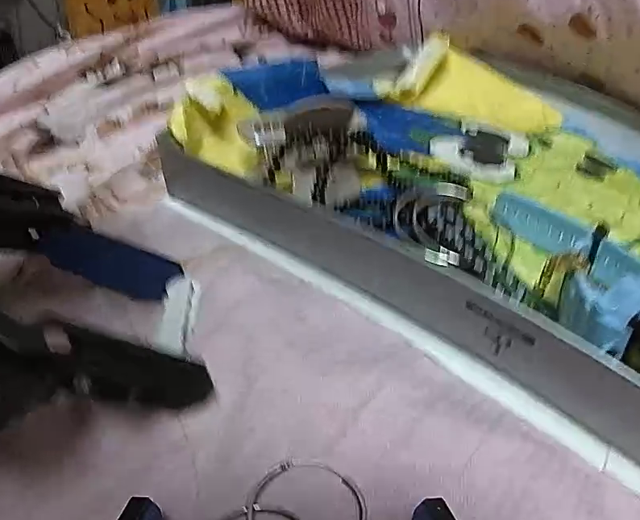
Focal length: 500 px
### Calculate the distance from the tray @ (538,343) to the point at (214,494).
Around 9.8 centimeters, point to point.

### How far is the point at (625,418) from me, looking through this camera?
It's roughly 11.6 centimeters from the lens.

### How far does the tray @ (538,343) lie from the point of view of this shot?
That's 13.0 centimeters.

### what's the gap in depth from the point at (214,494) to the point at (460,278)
Around 2.7 centimeters, I think.

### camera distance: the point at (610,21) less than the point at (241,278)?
Nope.

